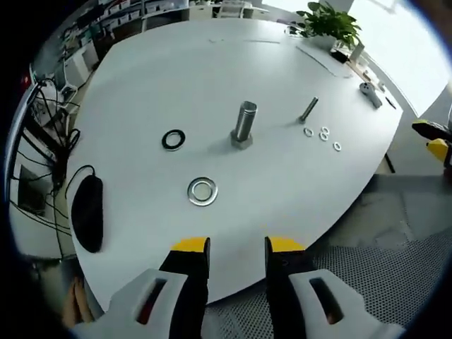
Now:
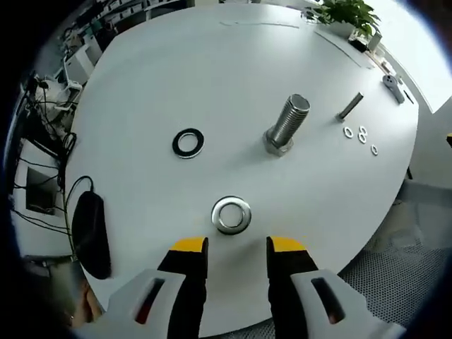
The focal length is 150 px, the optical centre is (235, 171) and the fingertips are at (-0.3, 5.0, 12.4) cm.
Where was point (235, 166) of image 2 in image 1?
[207, 156]
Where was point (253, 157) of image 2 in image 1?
[221, 149]
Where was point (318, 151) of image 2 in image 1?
[277, 146]
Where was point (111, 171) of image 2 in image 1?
[110, 162]
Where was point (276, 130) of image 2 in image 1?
[237, 128]
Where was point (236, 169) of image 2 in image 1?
[208, 158]
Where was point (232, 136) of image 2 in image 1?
[207, 134]
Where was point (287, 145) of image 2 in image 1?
[248, 140]
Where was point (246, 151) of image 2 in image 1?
[216, 145]
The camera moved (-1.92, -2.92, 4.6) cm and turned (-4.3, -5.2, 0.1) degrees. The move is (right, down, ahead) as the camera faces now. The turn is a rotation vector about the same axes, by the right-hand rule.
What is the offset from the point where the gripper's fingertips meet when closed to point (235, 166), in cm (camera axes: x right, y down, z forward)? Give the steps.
Same point in image 1: (207, 156)
Lens distortion: small
Corrected for the turn = (207, 156) rotated by (4.3, 5.2, -0.1) degrees = (221, 145)
Disparity in y = 145 − 166 = -21 px
Pixels from centre = 145 − 171 = -26 px
Depth = (focal length × move down − pixels from centre × move ahead) ÷ disparity = (150 × (-2.92) − (-26) × 4.6) ÷ (-21) = (-438 − (-119.6)) ÷ (-21) = -318.4 ÷ (-21) = 15.2 cm
Right of the camera = (x − centre x) × depth ÷ focal length = (235 − 235) × 15.2 ÷ 150 = 0.0 cm
Down from the camera = (y − centre y) × depth ÷ focal length = (166 − 171) × 15.2 ÷ 150 = -0.5 cm
Offset = (right, down, depth) − fingertips = (0.0, -0.5, 15.2) − (-0.3, 5.0, 12.4) = (0.3, -5.5, 2.8) cm
If I closed now, would that point be between the fingertips? no
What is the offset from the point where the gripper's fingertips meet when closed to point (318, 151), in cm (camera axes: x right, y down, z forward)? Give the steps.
Same point in image 1: (277, 146)
Lens distortion: too large to triangulate
Depth ≈ 16.1 cm
Right of the camera ≈ 10.2 cm
Down from the camera ≈ -2.4 cm
Offset = (right, down, depth) − fingertips = (10.2, -2.4, 16.1) − (-0.3, 5.0, 12.4) = (10.5, -7.4, 3.7) cm
If I closed now, would that point be between the fingertips? no
